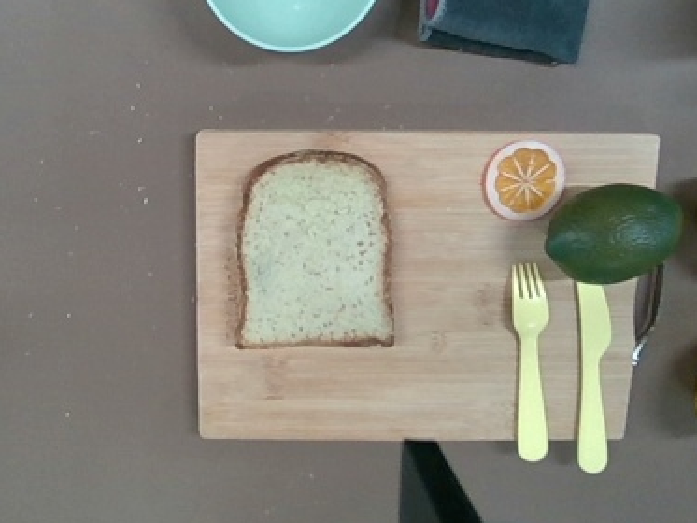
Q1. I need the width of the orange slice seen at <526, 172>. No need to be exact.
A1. Approximately 57 millimeters

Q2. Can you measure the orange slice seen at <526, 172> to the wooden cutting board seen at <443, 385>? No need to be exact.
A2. Approximately 172 millimeters

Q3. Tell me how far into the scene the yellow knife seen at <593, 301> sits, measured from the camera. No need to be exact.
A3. Approximately 531 millimeters

